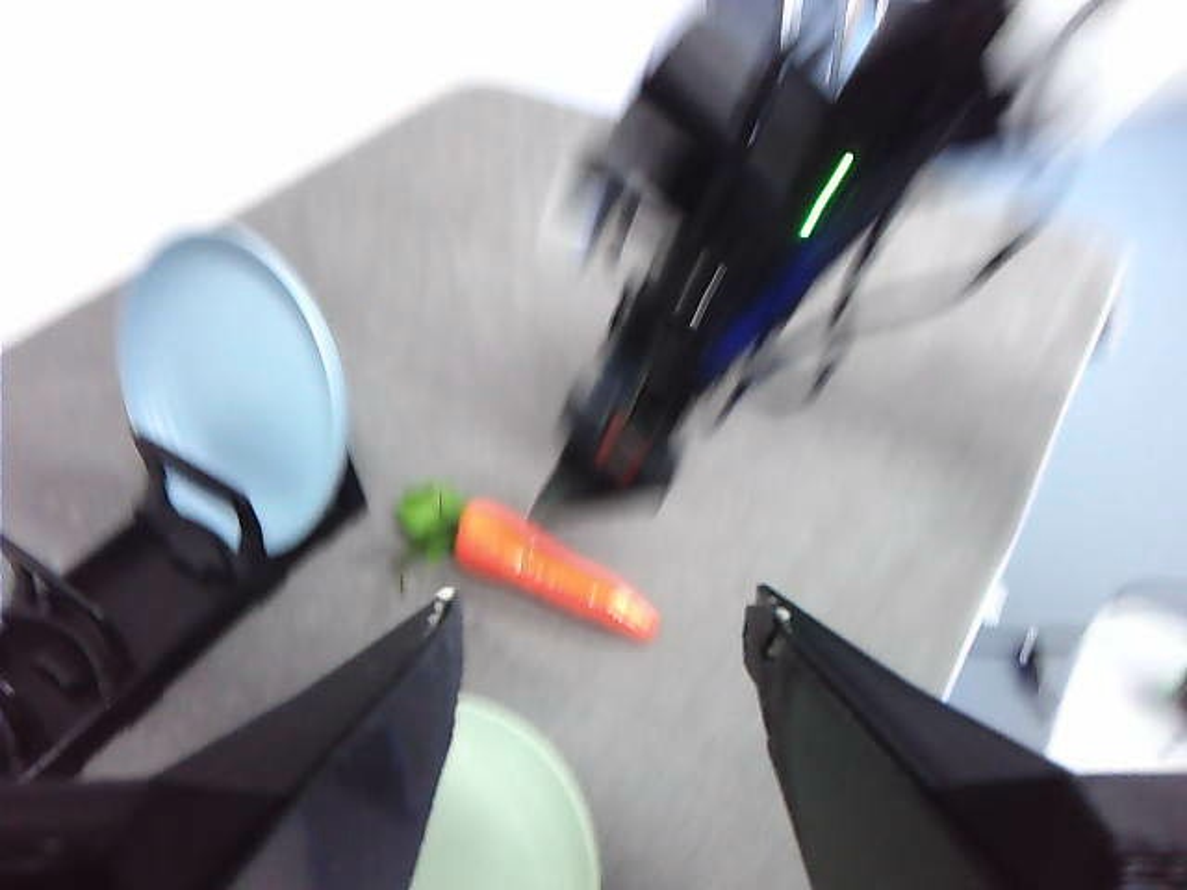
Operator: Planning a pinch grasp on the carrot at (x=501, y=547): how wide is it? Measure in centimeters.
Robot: 3.8cm
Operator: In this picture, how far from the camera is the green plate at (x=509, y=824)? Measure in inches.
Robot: 17.2in
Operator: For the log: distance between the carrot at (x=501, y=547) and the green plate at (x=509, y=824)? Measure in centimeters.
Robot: 15.8cm
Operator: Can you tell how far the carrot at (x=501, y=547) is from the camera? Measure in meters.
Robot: 0.522m
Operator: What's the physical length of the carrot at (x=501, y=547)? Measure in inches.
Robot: 7.1in
